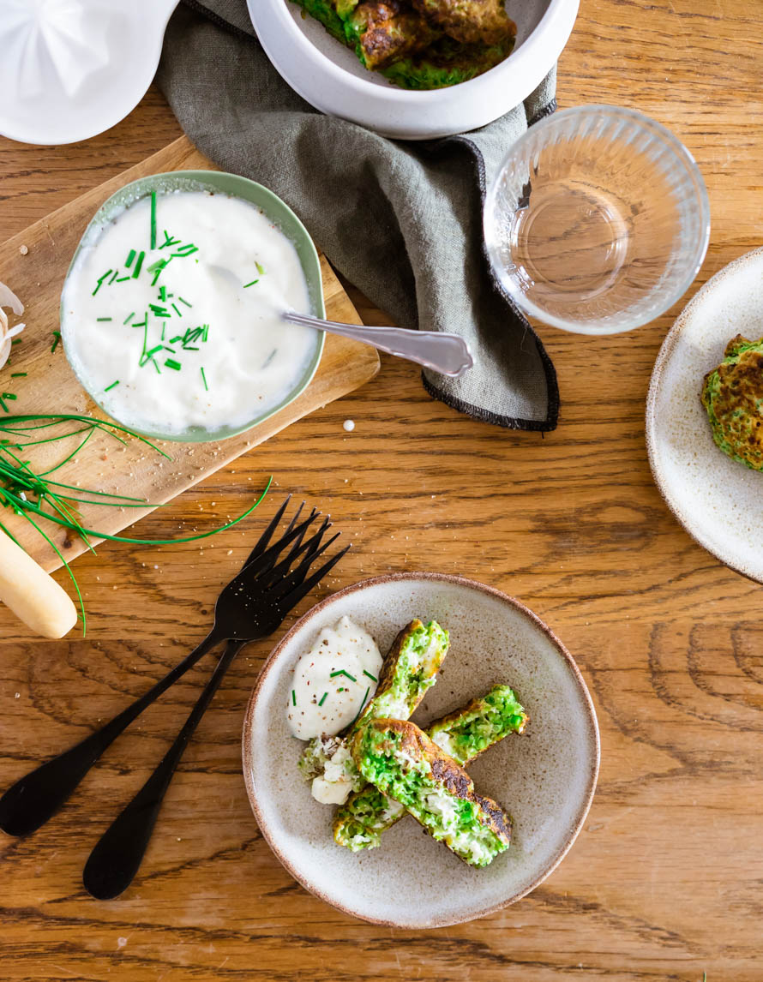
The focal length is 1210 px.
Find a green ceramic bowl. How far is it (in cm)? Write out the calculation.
Pixel: (275, 216)
Edge pixels: (198, 170), (248, 428)
Size in the image = √((248 - 198)² + (428 - 170)²) = 263 px
True size ≈ 10.7 cm
Distance from the camera = focal length · true size / size in the image = 1210 · 10.7 / 263 = 49.2 cm
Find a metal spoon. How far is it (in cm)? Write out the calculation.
Pixel: (386, 338)
Edge pixels: (209, 267), (472, 365)
Size in the image = √((472 - 209)² + (365 - 267)²) = 281 px
True size ≈ 11.7 cm
Distance from the camera = focal length · true size / size in the image = 1210 · 11.7 / 281 = 50.4 cm
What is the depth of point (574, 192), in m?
0.55
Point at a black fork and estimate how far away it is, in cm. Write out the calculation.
Pixel: (262, 613)
Edge pixels: (92, 893), (315, 512)
Size in the image = √((315 - 92)² + (893 - 512)²) = 441 px
True size ≈ 19.6 cm
Distance from the camera = focal length · true size / size in the image = 1210 · 19.6 / 441 = 53.8 cm
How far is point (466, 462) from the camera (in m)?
0.56
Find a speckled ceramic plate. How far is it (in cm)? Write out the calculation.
Pixel: (499, 774)
Edge pixels: (313, 892), (549, 630)
Size in the image = √((549 - 313)² + (892 - 630)²) = 353 px
True size ≈ 15.6 cm
Distance from the camera = focal length · true size / size in the image = 1210 · 15.6 / 353 = 53.5 cm
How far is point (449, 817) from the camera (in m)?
0.51
